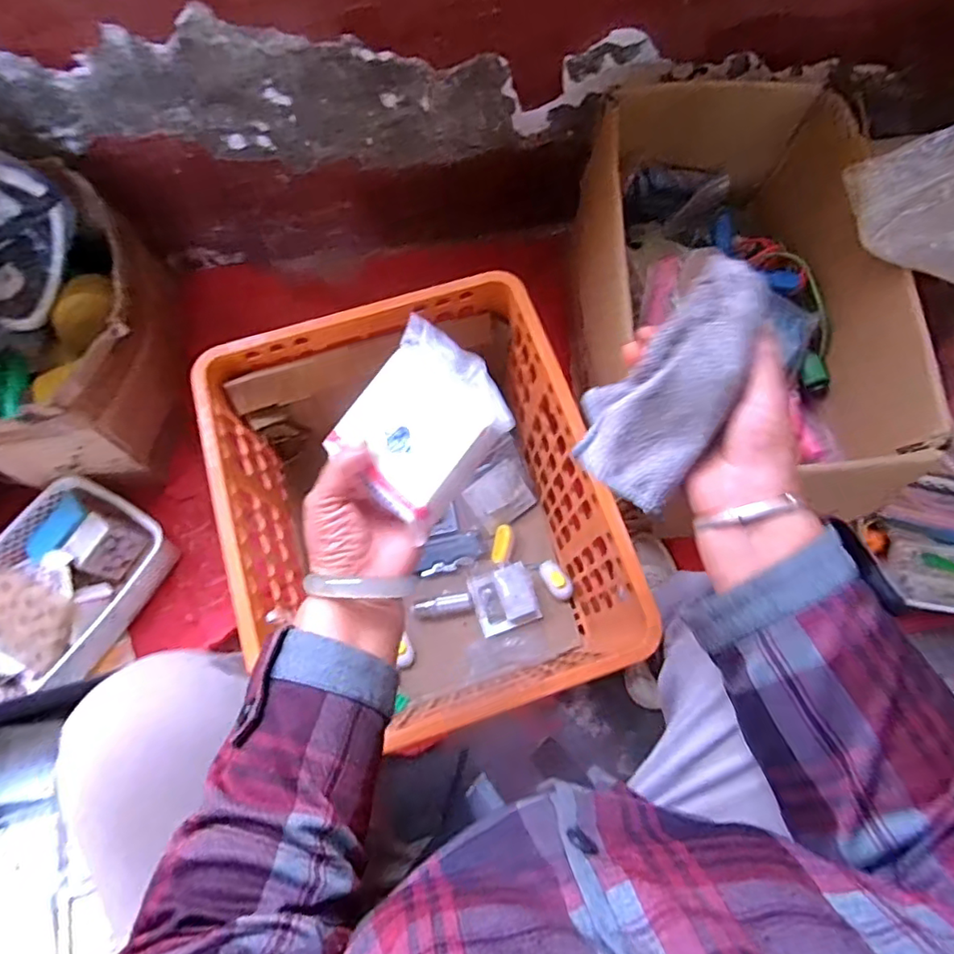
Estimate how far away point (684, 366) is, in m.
0.336
